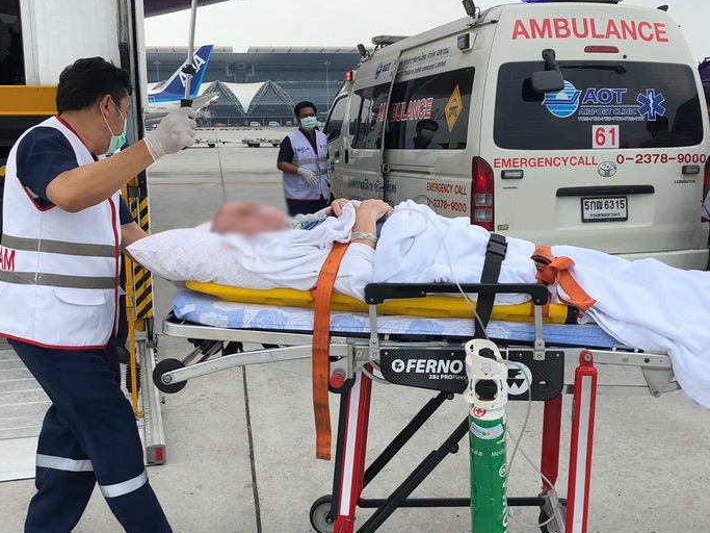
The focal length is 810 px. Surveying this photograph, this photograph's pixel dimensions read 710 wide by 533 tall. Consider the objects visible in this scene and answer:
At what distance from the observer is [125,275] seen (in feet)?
14.0

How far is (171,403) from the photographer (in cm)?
451

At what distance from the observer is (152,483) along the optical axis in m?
3.53

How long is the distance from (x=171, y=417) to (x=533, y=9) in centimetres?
325

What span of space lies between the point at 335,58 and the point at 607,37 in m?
2.05

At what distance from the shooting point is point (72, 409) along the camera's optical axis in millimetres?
2604

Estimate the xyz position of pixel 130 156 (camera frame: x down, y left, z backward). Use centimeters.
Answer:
(-32, 65, -236)

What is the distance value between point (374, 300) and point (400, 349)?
0.17m

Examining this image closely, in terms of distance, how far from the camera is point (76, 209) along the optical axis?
2.38 m

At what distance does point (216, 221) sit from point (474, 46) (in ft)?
13.0

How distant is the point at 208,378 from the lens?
4921mm

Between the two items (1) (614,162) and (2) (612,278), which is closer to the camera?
(2) (612,278)

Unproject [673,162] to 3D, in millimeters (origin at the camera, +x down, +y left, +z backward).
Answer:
(-678, -2085, -5236)

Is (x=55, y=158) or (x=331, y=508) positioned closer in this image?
(x=55, y=158)

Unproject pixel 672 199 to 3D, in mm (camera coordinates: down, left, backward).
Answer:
(-444, -2103, -5294)

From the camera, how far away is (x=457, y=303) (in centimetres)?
239

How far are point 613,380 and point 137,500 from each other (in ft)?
10.5

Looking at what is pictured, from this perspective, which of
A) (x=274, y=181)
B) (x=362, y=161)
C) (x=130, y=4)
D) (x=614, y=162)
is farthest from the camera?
(x=362, y=161)

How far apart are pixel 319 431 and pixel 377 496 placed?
42.7 inches

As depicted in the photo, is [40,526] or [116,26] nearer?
[40,526]

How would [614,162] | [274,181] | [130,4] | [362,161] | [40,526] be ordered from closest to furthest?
1. [274,181]
2. [40,526]
3. [130,4]
4. [614,162]
5. [362,161]

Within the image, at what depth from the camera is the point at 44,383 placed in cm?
265

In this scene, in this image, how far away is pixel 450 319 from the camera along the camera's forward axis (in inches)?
94.8
